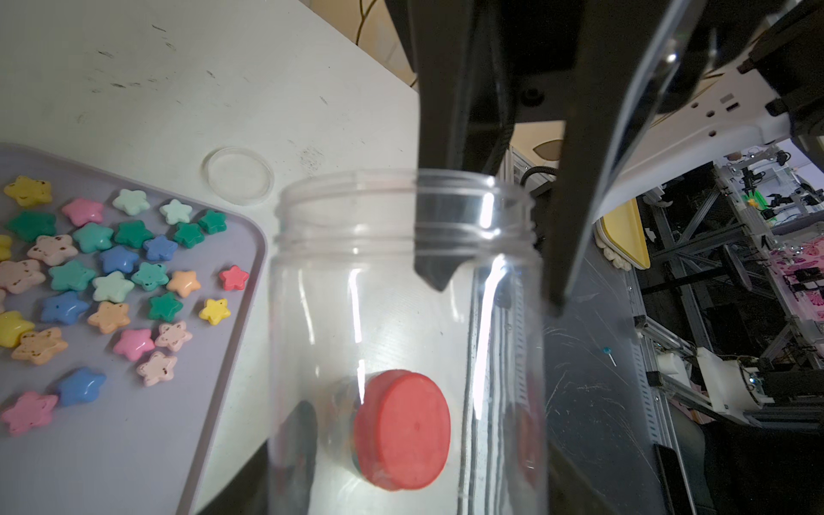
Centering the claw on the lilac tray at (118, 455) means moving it twenty-one centimetres to the left and thirteen centimetres down.
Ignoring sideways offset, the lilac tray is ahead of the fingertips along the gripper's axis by six centimetres.
